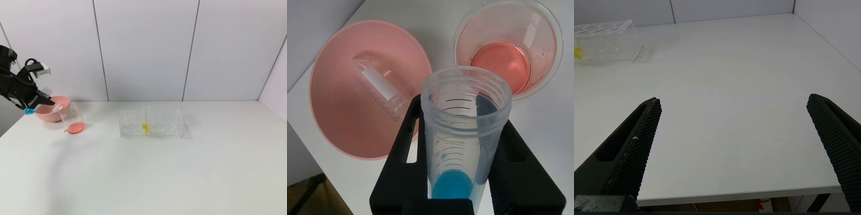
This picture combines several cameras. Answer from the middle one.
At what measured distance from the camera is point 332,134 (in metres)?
0.239

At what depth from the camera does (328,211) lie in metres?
1.225

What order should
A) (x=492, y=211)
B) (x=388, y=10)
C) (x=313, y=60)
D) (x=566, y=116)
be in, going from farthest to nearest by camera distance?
(x=313, y=60) → (x=388, y=10) → (x=492, y=211) → (x=566, y=116)

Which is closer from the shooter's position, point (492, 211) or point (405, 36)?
point (405, 36)

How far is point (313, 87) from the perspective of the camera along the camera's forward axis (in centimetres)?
24.2

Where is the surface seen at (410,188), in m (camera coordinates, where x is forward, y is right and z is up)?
(0.068, -0.007, -0.027)

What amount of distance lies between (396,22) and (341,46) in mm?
89

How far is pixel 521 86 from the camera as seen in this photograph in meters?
0.246

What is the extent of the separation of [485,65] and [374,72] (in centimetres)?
13.9

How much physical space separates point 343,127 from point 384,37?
0.120m

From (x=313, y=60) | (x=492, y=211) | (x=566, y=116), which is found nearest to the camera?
(x=566, y=116)

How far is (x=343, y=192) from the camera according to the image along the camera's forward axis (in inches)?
12.62

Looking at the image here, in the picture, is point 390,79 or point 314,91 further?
point 390,79

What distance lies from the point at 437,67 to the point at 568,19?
0.539 ft

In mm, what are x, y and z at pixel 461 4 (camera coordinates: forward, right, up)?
(268, 41, 135)

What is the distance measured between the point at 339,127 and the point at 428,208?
0.729 feet

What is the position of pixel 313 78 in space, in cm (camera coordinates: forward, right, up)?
(24.1, -13.6, 3.4)

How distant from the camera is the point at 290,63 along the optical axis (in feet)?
0.988

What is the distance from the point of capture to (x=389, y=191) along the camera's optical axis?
68 millimetres

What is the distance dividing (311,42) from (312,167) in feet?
1.723

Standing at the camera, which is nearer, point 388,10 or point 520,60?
point 520,60

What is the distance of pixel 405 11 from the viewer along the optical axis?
29.0 centimetres

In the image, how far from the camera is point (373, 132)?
27.1cm
